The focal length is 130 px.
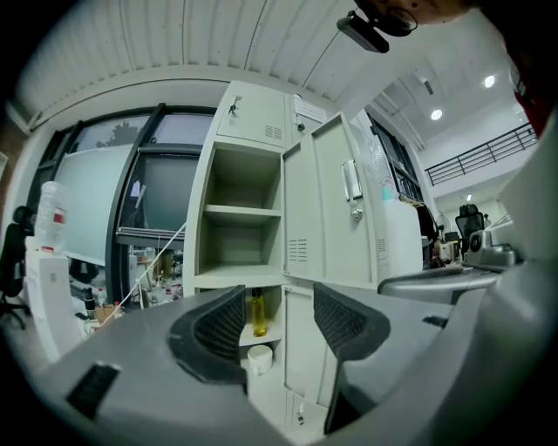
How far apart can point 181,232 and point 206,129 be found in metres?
1.175

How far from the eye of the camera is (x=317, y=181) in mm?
321

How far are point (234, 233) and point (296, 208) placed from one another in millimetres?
481

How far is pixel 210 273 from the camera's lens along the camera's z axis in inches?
13.41

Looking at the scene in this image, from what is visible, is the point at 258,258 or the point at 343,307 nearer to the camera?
the point at 343,307

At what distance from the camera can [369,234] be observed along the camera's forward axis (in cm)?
21.1

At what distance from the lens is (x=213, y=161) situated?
0.484 metres

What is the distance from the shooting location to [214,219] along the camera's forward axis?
1.789ft

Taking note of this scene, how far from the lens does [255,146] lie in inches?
16.87

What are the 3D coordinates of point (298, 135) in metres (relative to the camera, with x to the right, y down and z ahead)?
(0.082, -0.380, 0.514)

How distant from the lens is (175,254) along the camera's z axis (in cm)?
94.2

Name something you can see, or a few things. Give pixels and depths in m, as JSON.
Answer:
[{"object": "open pale-grey metal locker", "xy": [240, 179], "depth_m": 0.656}]

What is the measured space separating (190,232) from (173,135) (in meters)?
1.533

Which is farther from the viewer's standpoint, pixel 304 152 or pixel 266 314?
pixel 266 314

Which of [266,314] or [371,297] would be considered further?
[266,314]

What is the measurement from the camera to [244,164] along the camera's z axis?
51.7 centimetres

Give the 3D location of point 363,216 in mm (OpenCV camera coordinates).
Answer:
(160, -11, 229)

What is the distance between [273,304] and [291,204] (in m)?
0.412
